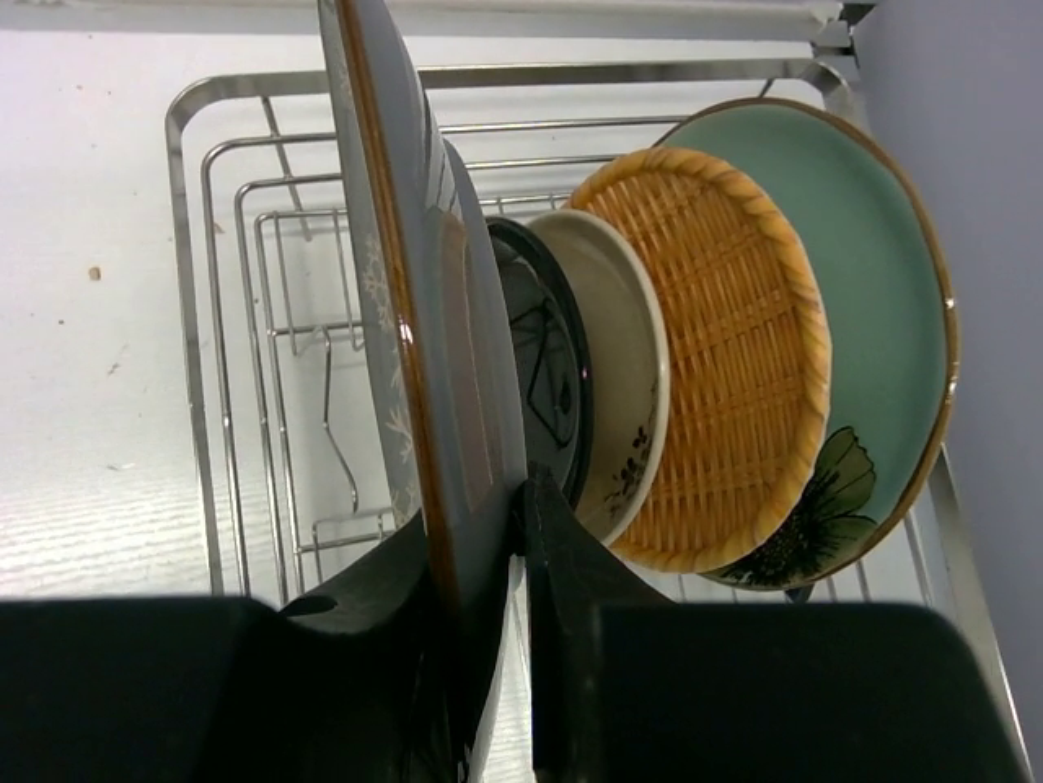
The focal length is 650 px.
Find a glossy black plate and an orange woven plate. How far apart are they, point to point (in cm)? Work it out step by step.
Glossy black plate: at (546, 359), depth ≈ 23.6 cm
Orange woven plate: at (726, 359), depth ≈ 23.9 cm
Offset in the image plane ≈ 6.7 cm
Depth offset = 23.9 - 23.6 = 0.3 cm
Straight-line distance = √(offset in the image plane² + depth offset²) = √(6.7² + 0.3²) = 6.7 cm
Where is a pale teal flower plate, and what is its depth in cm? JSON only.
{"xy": [864, 294], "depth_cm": 20.7}
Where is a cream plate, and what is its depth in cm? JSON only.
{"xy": [628, 376], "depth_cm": 23.1}
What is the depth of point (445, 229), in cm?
11.4
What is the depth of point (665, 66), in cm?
29.8
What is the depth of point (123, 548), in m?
0.31
